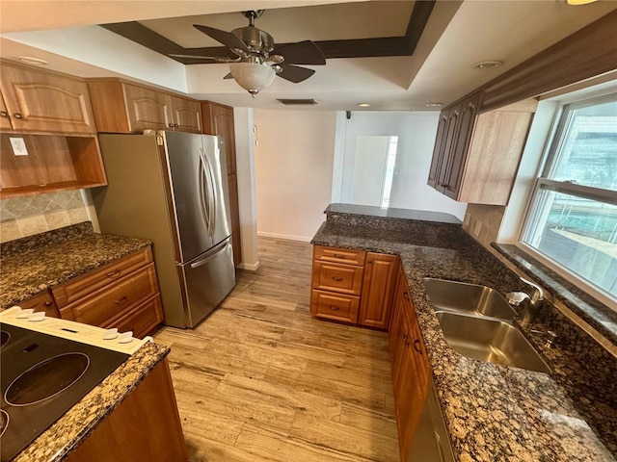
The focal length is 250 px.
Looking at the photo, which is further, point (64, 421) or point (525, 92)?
point (525, 92)

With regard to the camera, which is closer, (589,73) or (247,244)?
(589,73)

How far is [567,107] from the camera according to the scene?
56.7 inches

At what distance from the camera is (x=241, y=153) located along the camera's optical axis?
312 centimetres

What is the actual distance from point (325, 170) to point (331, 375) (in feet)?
10.5

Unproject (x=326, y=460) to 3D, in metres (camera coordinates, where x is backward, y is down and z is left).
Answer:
(-1.45, 1.34, -0.10)

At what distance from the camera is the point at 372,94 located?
6.56ft

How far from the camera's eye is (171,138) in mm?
1896

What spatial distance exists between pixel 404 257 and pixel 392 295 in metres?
0.43

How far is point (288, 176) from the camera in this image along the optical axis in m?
4.51

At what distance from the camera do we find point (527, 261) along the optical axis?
5.04 feet

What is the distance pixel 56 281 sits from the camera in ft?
4.91

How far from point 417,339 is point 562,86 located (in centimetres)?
127

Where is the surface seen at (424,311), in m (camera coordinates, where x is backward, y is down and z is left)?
(-1.34, 0.43, -0.63)

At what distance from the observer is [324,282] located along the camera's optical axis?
243cm

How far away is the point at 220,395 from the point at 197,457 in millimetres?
381

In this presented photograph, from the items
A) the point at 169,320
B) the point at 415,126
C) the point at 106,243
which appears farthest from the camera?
the point at 415,126

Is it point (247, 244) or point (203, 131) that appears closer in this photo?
point (203, 131)

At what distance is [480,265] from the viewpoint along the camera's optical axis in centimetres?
189

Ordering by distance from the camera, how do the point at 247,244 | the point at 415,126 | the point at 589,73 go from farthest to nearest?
the point at 415,126
the point at 247,244
the point at 589,73

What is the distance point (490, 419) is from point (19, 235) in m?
2.89

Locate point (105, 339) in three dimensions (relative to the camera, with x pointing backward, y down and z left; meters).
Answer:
(-1.01, 0.44, 0.82)

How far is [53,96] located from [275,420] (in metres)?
2.60
